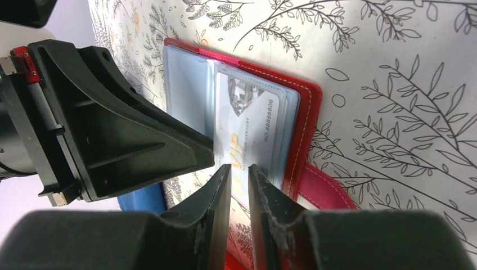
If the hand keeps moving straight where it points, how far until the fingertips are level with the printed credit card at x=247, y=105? About 2 cm along the axis.
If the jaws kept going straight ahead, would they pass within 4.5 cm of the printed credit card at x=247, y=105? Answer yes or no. Yes
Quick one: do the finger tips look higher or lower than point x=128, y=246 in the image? The finger tips are higher in the image.
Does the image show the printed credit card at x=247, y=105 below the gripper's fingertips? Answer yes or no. No.
